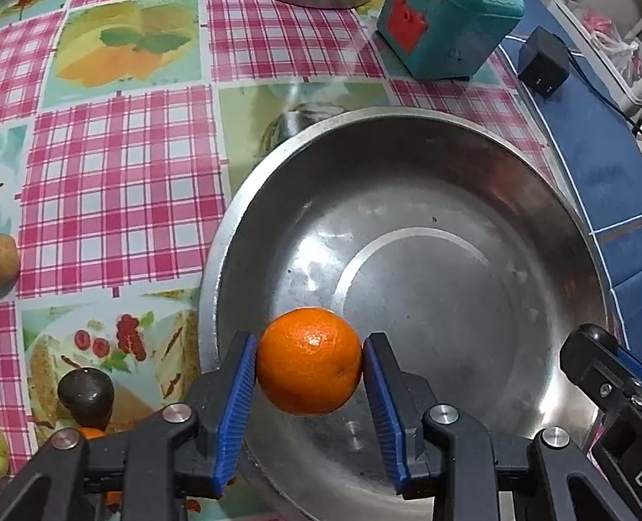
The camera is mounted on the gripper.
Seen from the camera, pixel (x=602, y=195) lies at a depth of 26 cm.
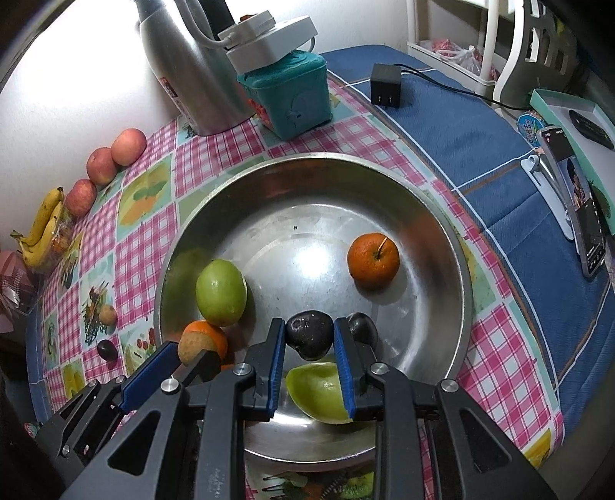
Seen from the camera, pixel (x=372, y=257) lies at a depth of 14 cm.
